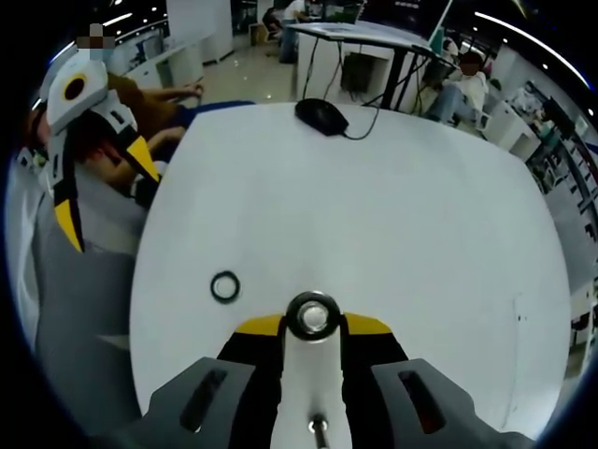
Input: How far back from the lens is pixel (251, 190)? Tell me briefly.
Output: Roughly 24.9 centimeters from the viewpoint.
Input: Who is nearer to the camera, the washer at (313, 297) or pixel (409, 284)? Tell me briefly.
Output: The washer at (313, 297), I think.
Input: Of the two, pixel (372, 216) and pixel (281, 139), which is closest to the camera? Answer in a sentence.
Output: Pixel (372, 216) sits closer.
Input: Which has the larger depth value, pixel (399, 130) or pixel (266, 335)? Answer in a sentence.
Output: Pixel (399, 130) is the more distant one.
